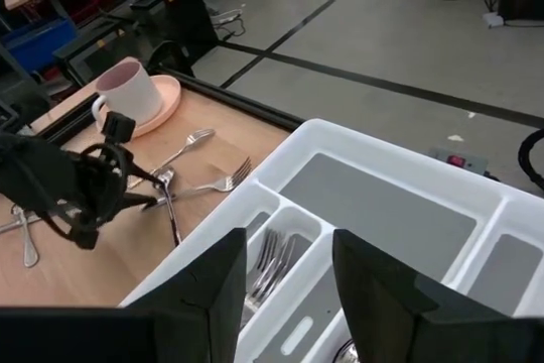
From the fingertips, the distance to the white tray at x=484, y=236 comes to 28.4 centimetres.
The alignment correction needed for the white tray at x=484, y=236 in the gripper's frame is 20.2 centimetres to the right and 9.8 centimetres down.
